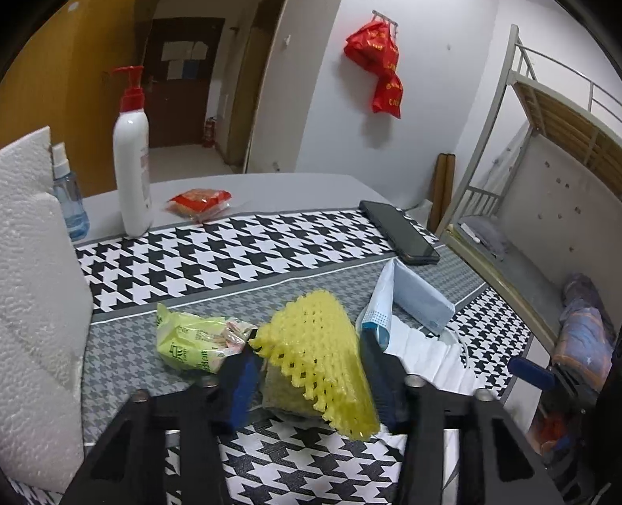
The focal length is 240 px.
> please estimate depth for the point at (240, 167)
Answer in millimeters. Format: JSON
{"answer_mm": 2509}
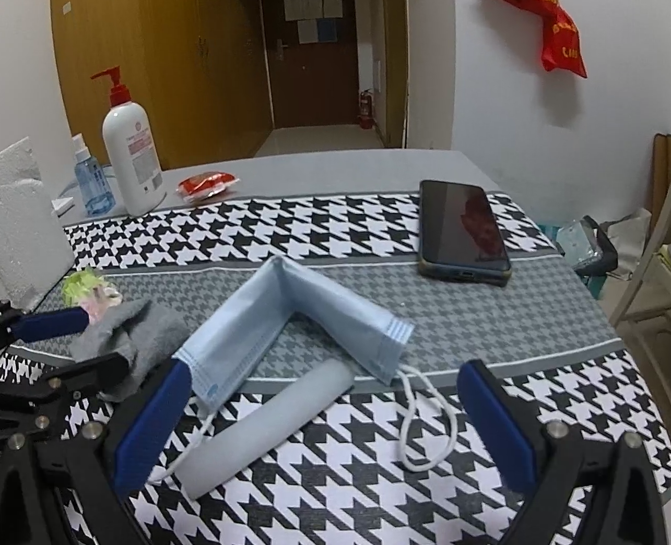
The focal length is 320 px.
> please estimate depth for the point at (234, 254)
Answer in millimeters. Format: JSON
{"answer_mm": 277}
